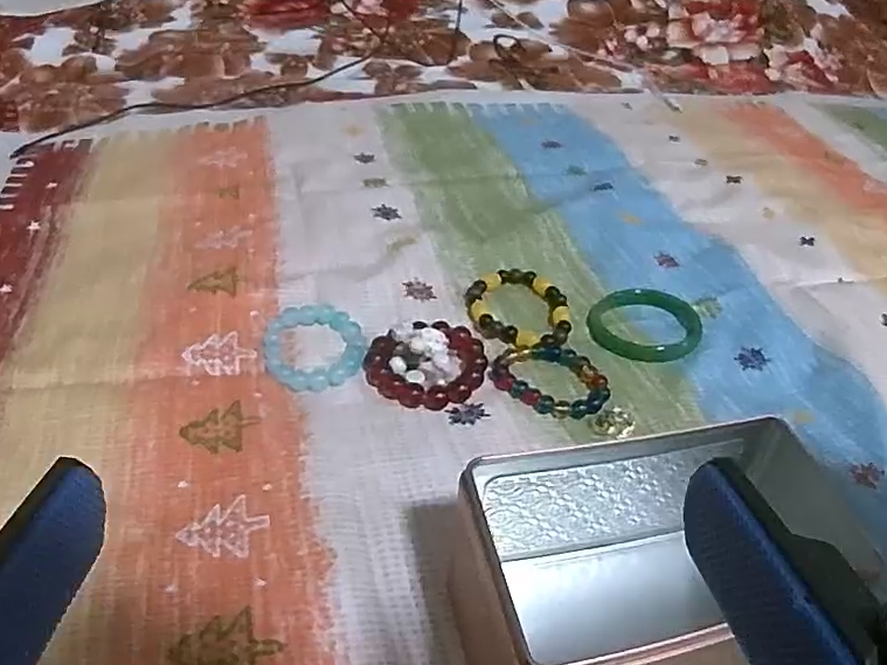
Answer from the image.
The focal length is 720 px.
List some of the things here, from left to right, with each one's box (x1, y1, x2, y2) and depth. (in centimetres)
- multicolored bead bracelet: [262, 305, 365, 393], 41.2 cm
- multicolored bead bracelet: [362, 320, 486, 410], 41.1 cm
- dark red bead bracelet: [362, 320, 487, 410], 42.5 cm

